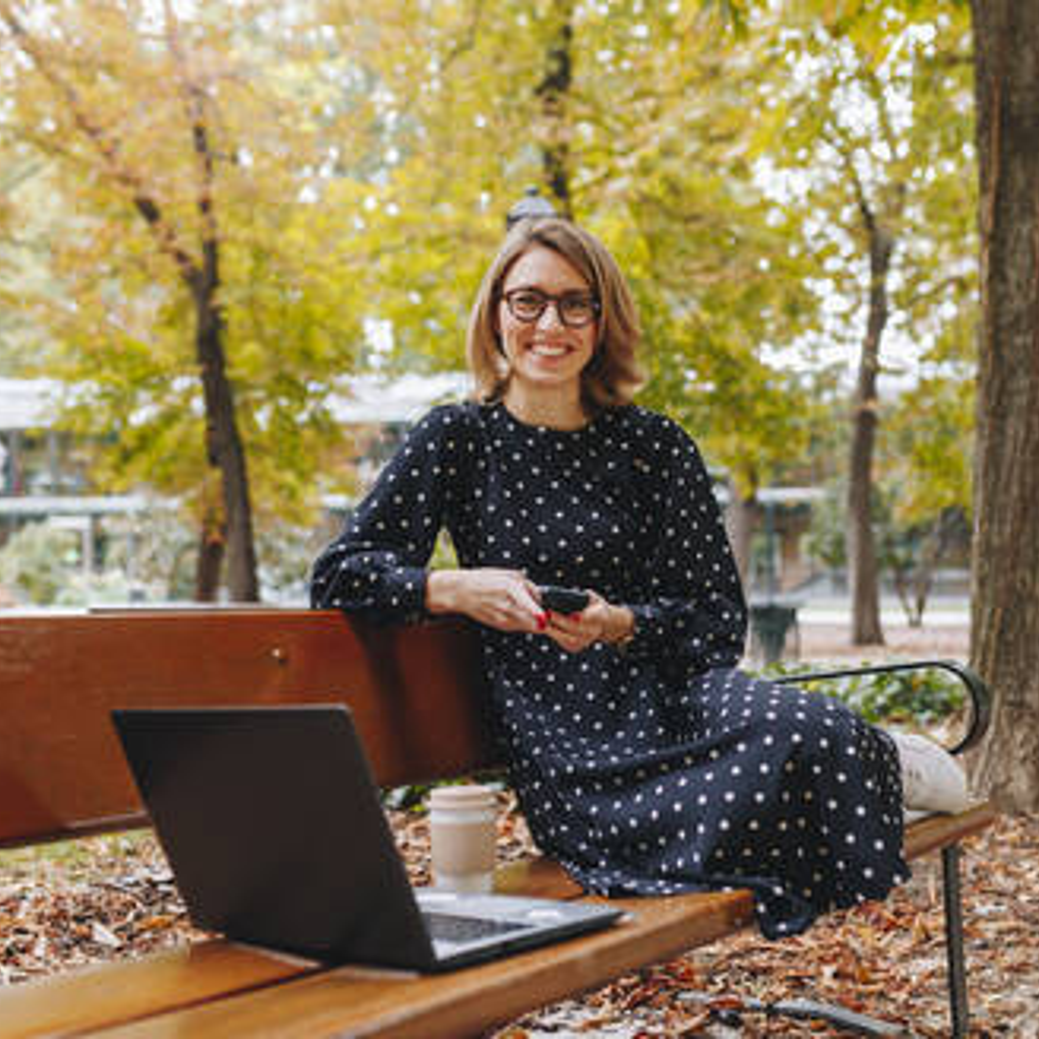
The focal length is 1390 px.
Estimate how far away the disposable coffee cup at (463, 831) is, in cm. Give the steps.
Opposite edges: (465, 784), (464, 891)
Physical size ≈ 18.5 cm
Apparent size = √((465 - 464)² + (891 - 784)²) = 107 px
Distance from the camera = focal length · physical size / apparent size = 1390 · 18.5 / 107 = 240.3 cm
